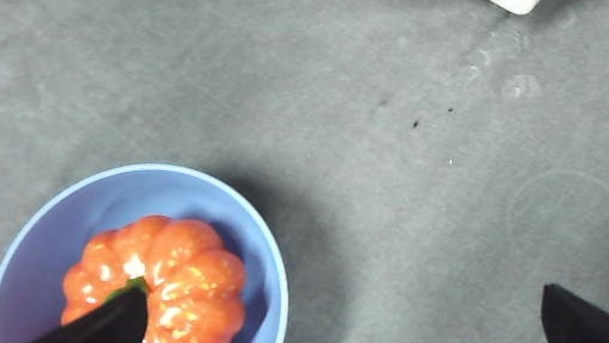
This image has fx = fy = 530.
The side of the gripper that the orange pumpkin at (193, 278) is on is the left.
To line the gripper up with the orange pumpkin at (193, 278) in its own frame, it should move 0.068 meters left and 0.058 meters down.
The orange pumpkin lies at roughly 0.240 meters from the camera.
